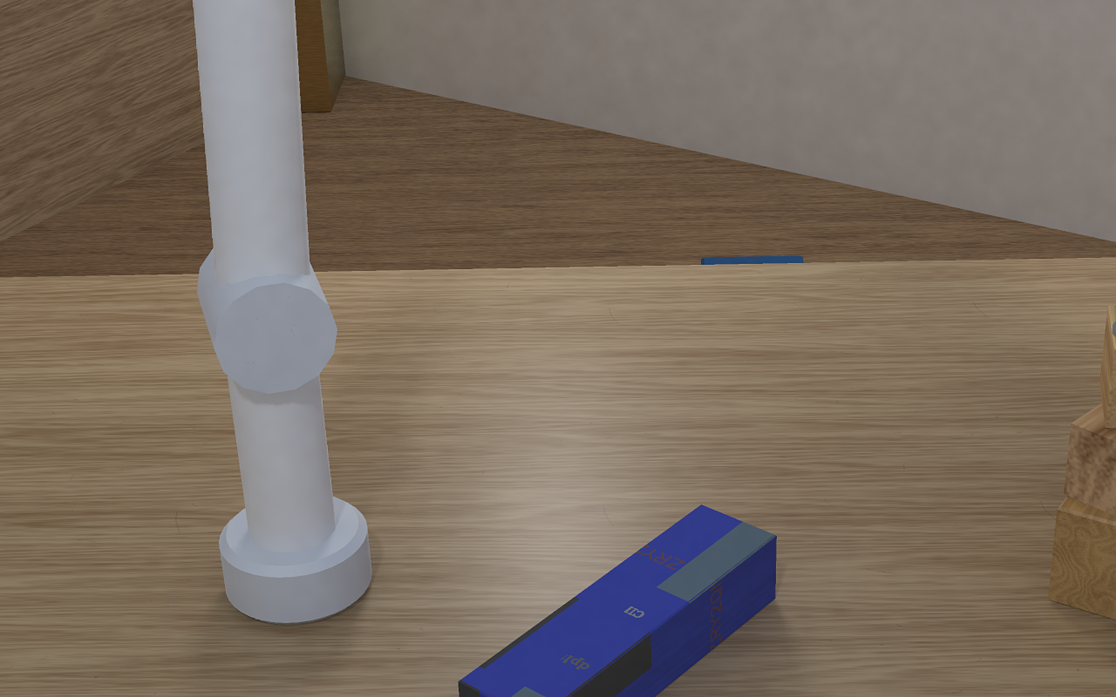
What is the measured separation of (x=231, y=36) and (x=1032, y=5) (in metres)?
2.720

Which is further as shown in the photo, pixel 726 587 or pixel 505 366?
pixel 505 366

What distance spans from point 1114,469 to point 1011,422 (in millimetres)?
195

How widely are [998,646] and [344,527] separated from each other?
0.322m

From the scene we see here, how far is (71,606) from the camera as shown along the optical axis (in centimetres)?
96.9

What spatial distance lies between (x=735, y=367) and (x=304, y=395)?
13.32 inches

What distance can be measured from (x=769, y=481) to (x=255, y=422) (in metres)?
0.295

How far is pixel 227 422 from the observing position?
112.5 cm

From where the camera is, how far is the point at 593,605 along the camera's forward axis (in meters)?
0.888

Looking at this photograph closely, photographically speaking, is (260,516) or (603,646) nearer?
(603,646)

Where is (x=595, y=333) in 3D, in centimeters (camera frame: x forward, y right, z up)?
(120.6, 2.3, 1.0)

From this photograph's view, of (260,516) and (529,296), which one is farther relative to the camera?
(529,296)

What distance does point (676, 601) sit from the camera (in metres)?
0.888

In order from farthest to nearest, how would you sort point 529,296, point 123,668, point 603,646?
point 529,296, point 123,668, point 603,646

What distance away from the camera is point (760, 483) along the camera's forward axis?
104.5cm

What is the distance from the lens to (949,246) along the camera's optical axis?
3.432 meters

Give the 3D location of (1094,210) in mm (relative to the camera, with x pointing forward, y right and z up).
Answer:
(3418, 951, 245)

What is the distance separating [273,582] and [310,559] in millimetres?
21

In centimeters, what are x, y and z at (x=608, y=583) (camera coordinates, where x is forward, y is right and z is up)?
(90.3, 2.3, -11.0)

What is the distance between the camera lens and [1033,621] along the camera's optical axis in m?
0.929

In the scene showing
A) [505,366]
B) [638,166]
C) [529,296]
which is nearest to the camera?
[505,366]

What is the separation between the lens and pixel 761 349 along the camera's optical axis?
3.867 ft

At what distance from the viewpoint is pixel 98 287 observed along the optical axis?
1.289 metres
